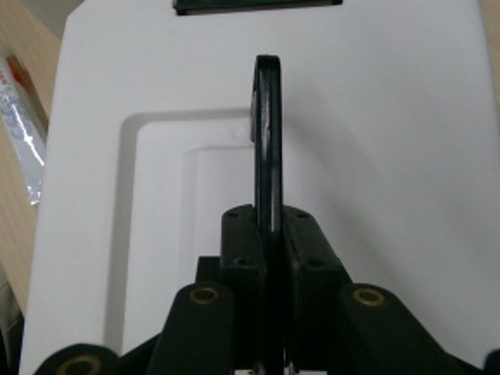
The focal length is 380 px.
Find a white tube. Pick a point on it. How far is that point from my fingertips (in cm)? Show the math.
Where the fingertips would meet: pixel (255, 229), depth ~ 11.2 cm
White tube: pixel (21, 123), depth ~ 26.9 cm
Ahead = object depth - fingertip depth = 26.9 - 11.2 = 15.7 cm
Right of the fingertips ~ -15.6 cm
Down from the fingertips ~ -6.7 cm
Total distance = sqrt(ahead**2 + right**2 + down**2) = sqrt(15.7**2 + (-15.6)**2 + (-6.7)**2) = 23.1 cm
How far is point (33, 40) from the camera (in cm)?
30.2
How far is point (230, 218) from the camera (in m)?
0.106
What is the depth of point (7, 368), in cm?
35.8
